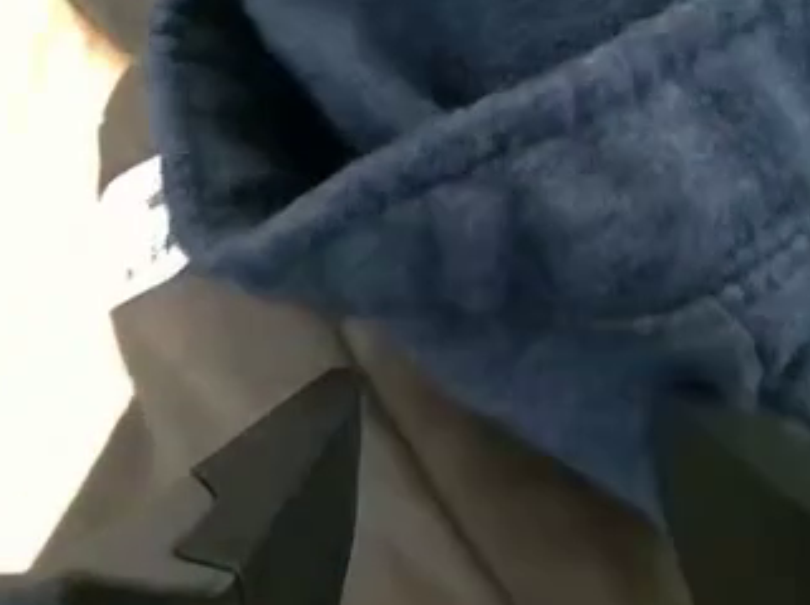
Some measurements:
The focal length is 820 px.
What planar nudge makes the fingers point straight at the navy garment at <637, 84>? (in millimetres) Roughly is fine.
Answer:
right by 11 mm, up by 44 mm
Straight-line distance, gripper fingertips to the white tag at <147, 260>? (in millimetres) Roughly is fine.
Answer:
94 mm
